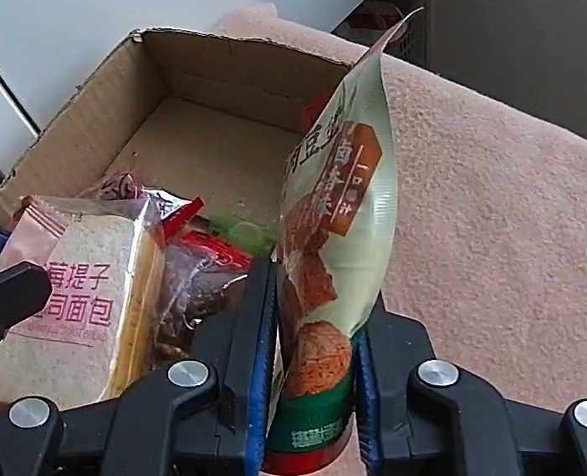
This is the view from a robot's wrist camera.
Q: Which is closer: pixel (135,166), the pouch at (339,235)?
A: the pouch at (339,235)
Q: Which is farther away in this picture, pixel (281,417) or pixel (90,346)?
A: pixel (90,346)
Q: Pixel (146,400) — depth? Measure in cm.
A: 8 cm
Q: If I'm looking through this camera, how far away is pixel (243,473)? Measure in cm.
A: 7 cm
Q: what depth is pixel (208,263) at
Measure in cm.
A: 22 cm
